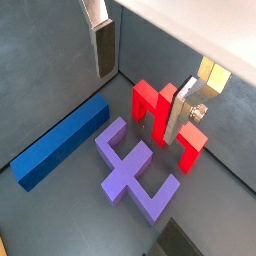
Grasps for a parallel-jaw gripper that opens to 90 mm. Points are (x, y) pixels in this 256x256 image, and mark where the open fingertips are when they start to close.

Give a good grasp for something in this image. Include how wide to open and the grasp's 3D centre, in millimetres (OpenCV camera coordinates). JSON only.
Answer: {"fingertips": [[120, 151], [154, 181]], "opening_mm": 81, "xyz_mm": [22, 53, 306]}

